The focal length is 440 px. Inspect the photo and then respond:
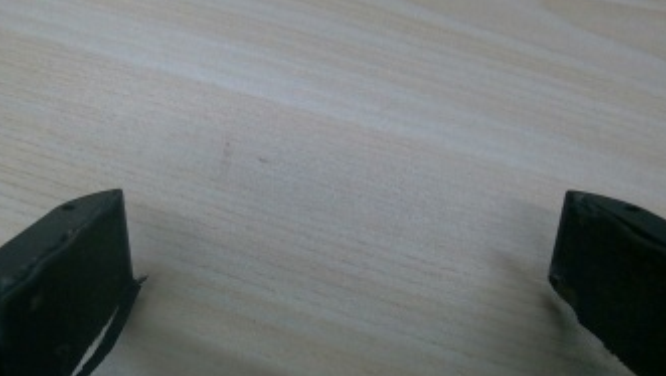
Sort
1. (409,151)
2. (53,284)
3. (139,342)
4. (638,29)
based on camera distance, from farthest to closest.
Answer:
1. (638,29)
2. (409,151)
3. (139,342)
4. (53,284)

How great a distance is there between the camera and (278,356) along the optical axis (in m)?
0.095

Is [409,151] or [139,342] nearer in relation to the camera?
[139,342]

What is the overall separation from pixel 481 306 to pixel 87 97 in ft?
0.380

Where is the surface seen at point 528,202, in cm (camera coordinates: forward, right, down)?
(11.5, 4.9, 0.3)

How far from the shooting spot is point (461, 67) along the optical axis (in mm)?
131

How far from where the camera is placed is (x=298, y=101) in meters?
0.121

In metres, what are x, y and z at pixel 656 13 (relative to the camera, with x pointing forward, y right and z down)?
(0.146, 0.104, -0.057)

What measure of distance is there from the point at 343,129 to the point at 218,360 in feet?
0.213

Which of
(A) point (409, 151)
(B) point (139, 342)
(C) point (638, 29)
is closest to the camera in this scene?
(B) point (139, 342)

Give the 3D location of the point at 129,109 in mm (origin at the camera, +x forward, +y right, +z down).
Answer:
(116, -56, -22)

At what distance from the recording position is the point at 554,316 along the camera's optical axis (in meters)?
0.103

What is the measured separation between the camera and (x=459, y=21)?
13.9cm

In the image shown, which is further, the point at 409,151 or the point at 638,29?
the point at 638,29

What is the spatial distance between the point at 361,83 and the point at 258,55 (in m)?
0.031

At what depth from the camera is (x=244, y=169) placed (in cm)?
11.2

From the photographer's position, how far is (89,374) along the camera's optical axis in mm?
89

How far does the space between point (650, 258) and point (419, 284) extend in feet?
0.149

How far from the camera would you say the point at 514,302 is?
10.4cm

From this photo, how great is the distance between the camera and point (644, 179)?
12.0 centimetres

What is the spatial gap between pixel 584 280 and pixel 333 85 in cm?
7.7
